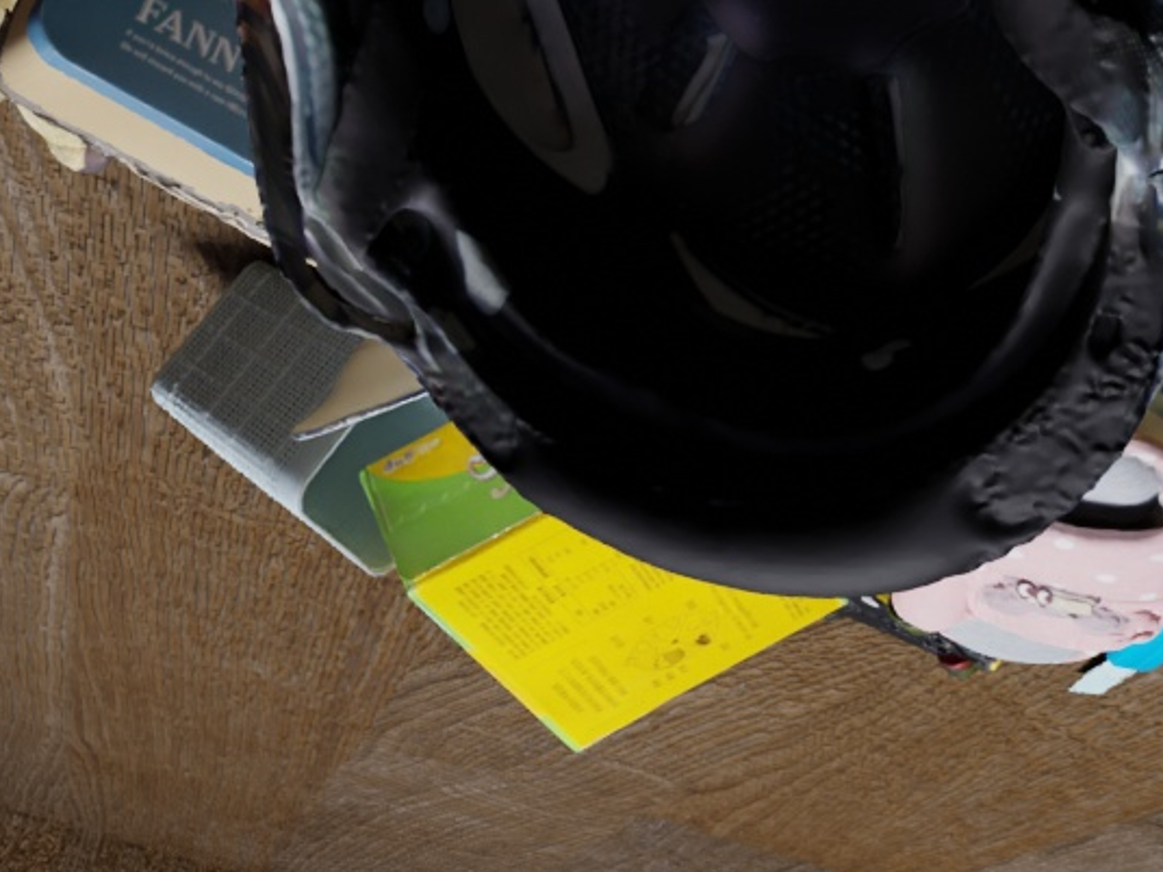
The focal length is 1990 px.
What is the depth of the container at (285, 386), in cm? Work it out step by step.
Endpoints: (155, 376), (396, 566)
Actual span ~ 13.7 cm
Apparent span = sqrt((396 - 155)**2 + (566 - 376)**2) = 307 px
Depth = focal length * actual span / apparent span = 1990 * 13.7 / 307 = 88.8 cm
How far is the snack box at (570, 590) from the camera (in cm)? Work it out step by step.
Endpoints: (363, 473), (761, 652)
Actual span ~ 19.8 cm
Apparent span = sqrt((761 - 363)**2 + (652 - 473)**2) = 436 px
Depth = focal length * actual span / apparent span = 1990 * 19.8 / 436 = 90.4 cm
